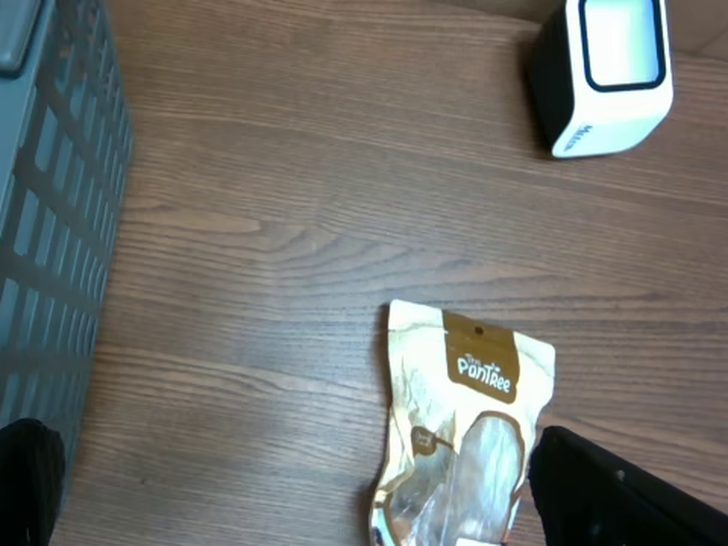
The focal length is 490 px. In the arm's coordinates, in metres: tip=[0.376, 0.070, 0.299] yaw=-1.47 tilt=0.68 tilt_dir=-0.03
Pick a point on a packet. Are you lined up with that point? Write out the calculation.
Packet: at (473, 372)
Spot straight below the gripper: (250, 398)
Error right in the image ≈ 0.168 m
Error up in the image ≈ 0.021 m
Image right, in the arm's axes = (cos(yaw), sin(yaw)) = (cos(-1.47), sin(-1.47)) = (0.101, -0.995)
Image up, in the arm's axes = (-sin(yaw), cos(yaw)) = (0.995, 0.101)
Move = error right × image right + error up × image up = 0.168 × (0.101, -0.995) + 0.021 × (0.995, 0.101) = (0.038, -0.165) m
New position = tip + move = (0.376, 0.070) + (0.038, -0.165) = (0.414, -0.095) m
Distance to move = √(0.038² + (-0.165)²) = 0.169 m
Lined up (within 0.02 m)? 0.169 ≥ 0.02, so no
